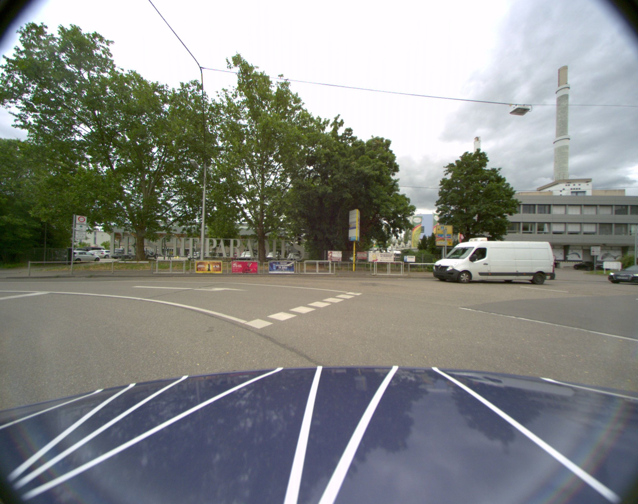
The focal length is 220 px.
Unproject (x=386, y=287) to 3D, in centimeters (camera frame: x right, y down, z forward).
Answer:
(317, 155, 1071)

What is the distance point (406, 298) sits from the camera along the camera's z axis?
817 centimetres

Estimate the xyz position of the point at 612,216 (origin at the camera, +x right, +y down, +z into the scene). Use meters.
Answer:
(49.83, -6.52, 38.27)

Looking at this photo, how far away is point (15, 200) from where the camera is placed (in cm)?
2236

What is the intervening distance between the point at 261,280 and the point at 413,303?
898 centimetres

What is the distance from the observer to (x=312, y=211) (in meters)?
20.1

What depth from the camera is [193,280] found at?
13.5 metres

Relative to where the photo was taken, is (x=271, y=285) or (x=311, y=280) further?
(x=311, y=280)

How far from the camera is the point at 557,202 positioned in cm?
3864

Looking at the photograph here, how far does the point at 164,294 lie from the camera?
27.1 feet

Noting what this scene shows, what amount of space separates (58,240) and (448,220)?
47431 mm

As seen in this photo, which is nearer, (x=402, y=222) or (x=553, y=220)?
(x=402, y=222)

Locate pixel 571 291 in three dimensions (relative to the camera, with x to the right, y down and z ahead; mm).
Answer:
(11718, 1752, 10463)

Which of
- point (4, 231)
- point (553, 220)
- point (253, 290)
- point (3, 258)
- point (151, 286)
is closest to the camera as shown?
point (253, 290)

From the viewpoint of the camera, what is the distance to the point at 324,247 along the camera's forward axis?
2231cm

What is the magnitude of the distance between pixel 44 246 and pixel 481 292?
4541 cm

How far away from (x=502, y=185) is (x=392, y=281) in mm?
13881

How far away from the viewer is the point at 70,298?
7.60 meters

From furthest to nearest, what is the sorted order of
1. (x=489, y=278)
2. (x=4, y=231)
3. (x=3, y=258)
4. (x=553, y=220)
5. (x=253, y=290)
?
(x=553, y=220) > (x=3, y=258) > (x=4, y=231) > (x=489, y=278) > (x=253, y=290)

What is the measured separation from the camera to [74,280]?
541 inches

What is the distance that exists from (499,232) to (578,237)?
33630 mm

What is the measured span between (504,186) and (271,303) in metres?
22.3
